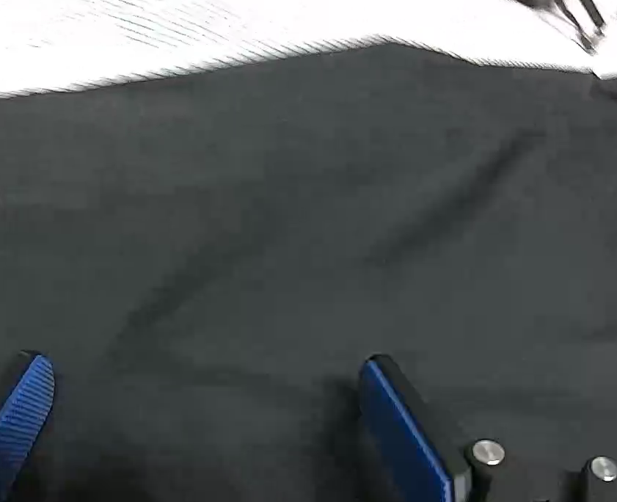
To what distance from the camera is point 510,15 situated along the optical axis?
56.4 cm

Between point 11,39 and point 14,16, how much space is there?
0.144ft

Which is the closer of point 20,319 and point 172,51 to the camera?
point 20,319

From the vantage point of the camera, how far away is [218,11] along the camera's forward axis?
1.128 ft

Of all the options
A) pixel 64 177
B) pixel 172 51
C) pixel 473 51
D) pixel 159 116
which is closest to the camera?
pixel 64 177

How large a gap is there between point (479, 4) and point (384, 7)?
21.7cm

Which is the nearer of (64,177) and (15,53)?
(64,177)

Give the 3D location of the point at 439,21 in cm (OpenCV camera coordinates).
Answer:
(16.1, -25.4, 45.5)

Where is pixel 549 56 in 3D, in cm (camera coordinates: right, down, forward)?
(34.7, -25.4, 51.7)

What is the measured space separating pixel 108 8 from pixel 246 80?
0.175 m

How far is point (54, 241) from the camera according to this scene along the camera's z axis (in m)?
0.158

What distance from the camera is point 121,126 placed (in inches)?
8.09

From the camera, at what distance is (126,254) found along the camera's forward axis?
16.3cm

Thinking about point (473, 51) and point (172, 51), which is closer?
point (172, 51)

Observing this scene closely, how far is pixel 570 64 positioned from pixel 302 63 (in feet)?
1.591

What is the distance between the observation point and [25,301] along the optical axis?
0.458ft

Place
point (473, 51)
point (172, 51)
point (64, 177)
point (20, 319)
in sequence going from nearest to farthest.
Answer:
1. point (20, 319)
2. point (64, 177)
3. point (172, 51)
4. point (473, 51)

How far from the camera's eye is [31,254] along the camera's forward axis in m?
0.152

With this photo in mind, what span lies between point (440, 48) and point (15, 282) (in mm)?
423

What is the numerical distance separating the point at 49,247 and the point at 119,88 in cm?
11.4

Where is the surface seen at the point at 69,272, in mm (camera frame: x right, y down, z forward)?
(-88, 9, 152)

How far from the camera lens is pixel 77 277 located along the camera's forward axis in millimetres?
152

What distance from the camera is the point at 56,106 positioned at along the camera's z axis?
0.671ft
